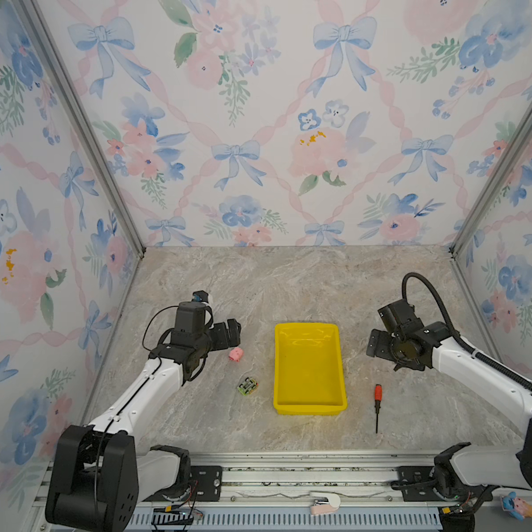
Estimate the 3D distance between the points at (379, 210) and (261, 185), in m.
0.412
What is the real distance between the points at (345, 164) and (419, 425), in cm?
75.7
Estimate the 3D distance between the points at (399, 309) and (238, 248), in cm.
70.5
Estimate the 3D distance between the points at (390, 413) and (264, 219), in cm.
72.8
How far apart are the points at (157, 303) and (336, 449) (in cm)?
69.2
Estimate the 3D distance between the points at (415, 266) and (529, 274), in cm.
33.7
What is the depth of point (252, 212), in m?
1.146
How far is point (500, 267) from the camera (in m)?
1.028
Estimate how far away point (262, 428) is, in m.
0.839
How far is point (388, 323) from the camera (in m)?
0.708
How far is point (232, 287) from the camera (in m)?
1.116
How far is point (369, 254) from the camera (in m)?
1.215
